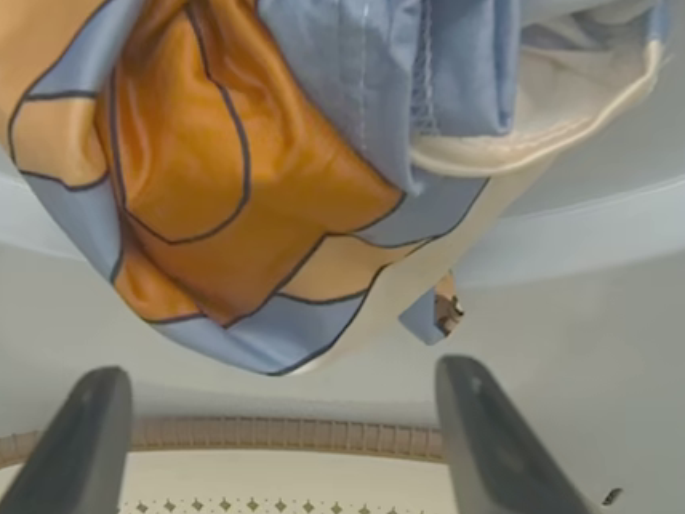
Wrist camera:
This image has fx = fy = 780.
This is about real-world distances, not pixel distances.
[request] Measure how far pixel (x=616, y=197) and pixel (x=360, y=244) are from each other. No need to be exact.
[reply] approximately 4 in
[request] Compared to pixel (x=292, y=50), how much farther from the lens is pixel (x=360, y=244)? No need to be exact.
[reply] approximately 1 in
[request] I want to know how far pixel (x=101, y=231) is from pixel (x=620, y=4). No need to be exact.
[reply] approximately 4 in
[request] camera to pixel (x=276, y=285) distance pls
No need to be exact.
[reply] approximately 7 in
[request] Measure pixel (x=292, y=50) to pixel (x=276, y=285), straight line. No need to be exact.
[reply] approximately 2 in
[request] Out of pixel (x=616, y=197) and pixel (x=101, y=231), which is closer in?
[reply] pixel (x=101, y=231)
